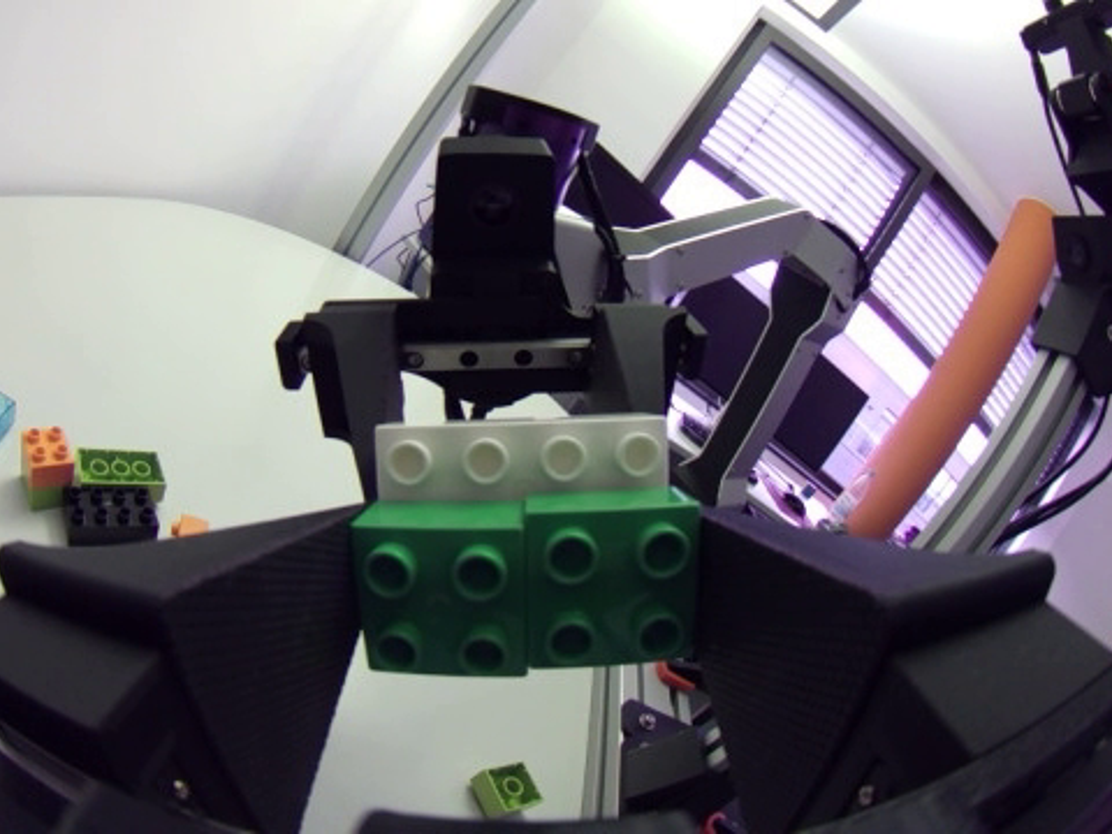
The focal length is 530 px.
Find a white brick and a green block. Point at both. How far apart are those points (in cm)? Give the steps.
White brick: pixel (529, 455), depth ≈ 11.3 cm
Green block: pixel (540, 578), depth ≈ 9.7 cm
Offset in the image plane ≈ 2.2 cm
Depth offset = 11.3 − 9.7 = 1.6 cm
Total distance = √(offset in the image plane² + depth offset²) = √(2.2² + 1.6²) = 2.7 cm
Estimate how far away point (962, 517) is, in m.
0.190
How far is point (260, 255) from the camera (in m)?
0.763
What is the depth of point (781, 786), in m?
0.055
